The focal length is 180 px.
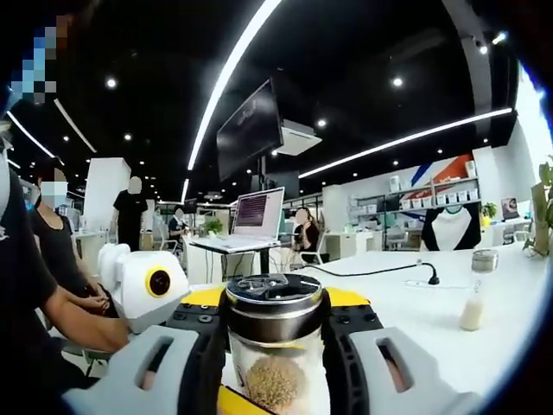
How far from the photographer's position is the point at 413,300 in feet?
0.925

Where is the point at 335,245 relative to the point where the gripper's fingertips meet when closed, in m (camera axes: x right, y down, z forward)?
(1.258, 0.727, 3.494)

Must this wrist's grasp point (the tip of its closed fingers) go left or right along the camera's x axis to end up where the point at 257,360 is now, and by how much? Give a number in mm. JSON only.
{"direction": "left", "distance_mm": 21}

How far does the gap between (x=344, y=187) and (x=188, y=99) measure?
16.080 ft

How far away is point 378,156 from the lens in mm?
4394

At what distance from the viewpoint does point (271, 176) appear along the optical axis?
213.2 centimetres

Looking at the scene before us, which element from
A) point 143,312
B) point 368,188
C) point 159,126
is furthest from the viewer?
point 368,188

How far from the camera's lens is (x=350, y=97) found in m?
2.414

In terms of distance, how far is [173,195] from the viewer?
5.566m

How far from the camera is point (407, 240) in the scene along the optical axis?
10.634 ft

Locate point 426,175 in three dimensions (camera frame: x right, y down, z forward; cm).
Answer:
(412.7, -88.8, 365.1)

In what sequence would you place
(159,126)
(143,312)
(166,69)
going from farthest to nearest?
(159,126) > (166,69) > (143,312)

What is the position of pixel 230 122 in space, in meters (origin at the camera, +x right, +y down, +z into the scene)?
(-0.259, -0.495, 0.958)

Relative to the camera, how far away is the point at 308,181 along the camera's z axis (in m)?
5.609

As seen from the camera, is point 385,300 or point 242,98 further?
point 242,98

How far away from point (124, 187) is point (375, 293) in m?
5.376

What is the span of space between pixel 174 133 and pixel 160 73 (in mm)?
1714

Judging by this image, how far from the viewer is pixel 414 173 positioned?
13.096ft

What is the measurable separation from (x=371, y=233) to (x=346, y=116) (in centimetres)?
241.7

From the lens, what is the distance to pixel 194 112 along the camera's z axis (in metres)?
2.725

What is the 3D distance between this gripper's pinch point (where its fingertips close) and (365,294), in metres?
0.378

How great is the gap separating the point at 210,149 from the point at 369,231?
4157 millimetres

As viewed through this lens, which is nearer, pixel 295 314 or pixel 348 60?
pixel 295 314

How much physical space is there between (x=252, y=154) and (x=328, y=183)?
18.013ft

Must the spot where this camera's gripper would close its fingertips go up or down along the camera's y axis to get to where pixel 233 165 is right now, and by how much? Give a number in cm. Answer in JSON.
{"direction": "up", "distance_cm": 27.9}

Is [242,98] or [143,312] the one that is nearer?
[143,312]

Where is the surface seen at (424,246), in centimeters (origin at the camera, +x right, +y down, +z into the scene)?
(96.2, 25.2, 86.1)
